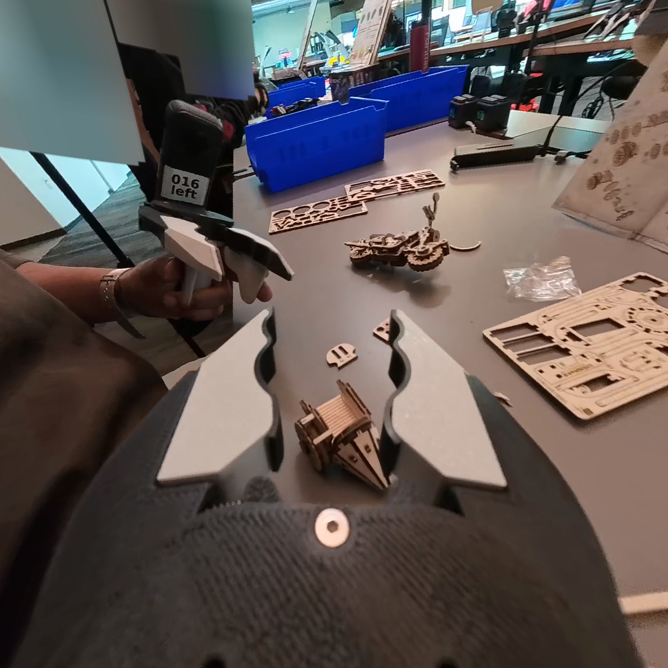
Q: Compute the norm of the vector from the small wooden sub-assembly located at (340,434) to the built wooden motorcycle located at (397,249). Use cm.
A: About 22 cm
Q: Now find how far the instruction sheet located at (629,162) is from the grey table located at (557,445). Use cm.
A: About 31 cm
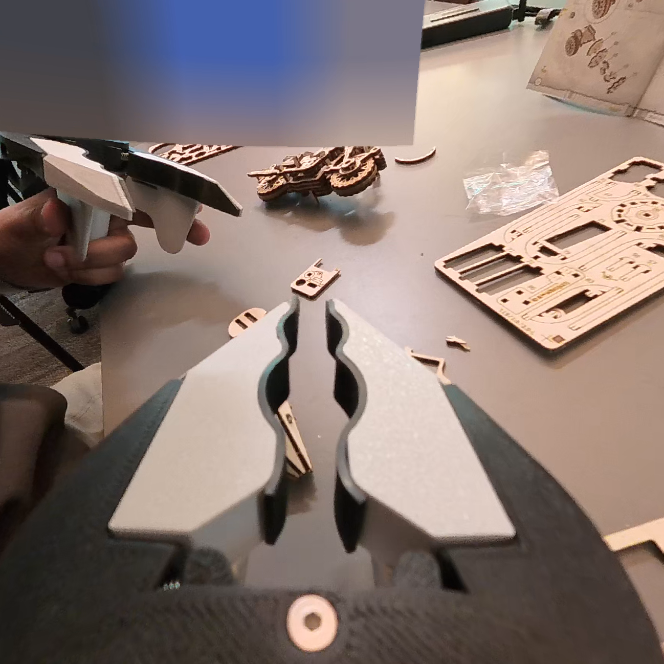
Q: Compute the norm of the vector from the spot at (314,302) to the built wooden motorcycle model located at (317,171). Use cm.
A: About 12 cm
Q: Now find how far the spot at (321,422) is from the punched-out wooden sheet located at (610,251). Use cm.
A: About 18 cm
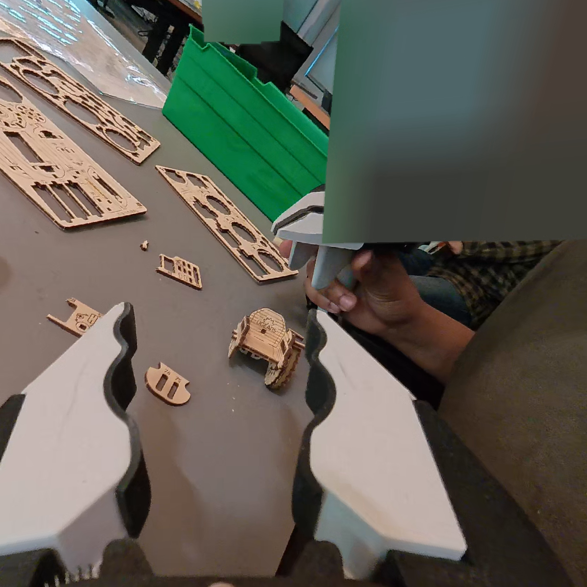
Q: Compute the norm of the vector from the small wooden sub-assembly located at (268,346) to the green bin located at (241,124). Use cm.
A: About 35 cm
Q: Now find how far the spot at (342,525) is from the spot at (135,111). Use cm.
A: About 53 cm
